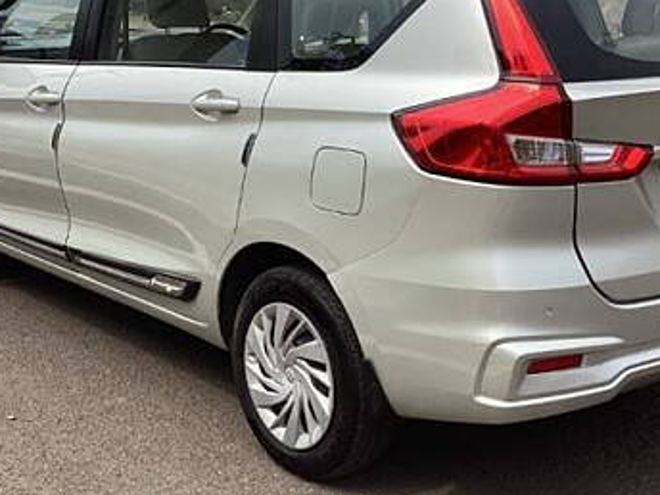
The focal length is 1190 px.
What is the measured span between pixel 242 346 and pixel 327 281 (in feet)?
1.69

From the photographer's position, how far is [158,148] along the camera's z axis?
4190mm

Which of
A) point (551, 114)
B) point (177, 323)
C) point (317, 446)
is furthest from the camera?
point (177, 323)

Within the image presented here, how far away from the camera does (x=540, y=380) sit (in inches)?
126

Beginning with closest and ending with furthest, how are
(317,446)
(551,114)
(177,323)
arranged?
(551,114) → (317,446) → (177,323)

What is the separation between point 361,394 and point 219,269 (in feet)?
2.45

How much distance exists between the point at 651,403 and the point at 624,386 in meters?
1.21

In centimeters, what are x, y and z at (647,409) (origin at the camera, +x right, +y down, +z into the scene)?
(117, 60, 437)

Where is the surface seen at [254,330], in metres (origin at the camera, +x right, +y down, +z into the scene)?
(-0.24, 0.27, 3.87)

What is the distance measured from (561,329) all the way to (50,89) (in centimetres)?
254

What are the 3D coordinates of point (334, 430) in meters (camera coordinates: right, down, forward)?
(0.02, 0.55, 3.60)

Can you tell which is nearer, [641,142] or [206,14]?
[641,142]

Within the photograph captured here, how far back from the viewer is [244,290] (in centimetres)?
396

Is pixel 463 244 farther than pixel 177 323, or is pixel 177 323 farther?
pixel 177 323

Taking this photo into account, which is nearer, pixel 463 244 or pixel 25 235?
pixel 463 244

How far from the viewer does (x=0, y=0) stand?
535 cm

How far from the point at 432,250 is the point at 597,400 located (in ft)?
2.02

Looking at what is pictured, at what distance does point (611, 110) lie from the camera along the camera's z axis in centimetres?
319

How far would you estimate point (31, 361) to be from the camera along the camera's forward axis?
4.84 metres

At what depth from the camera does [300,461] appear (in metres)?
3.75

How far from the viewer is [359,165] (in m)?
3.38

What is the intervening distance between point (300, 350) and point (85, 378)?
1.30 m

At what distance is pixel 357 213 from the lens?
3.38m
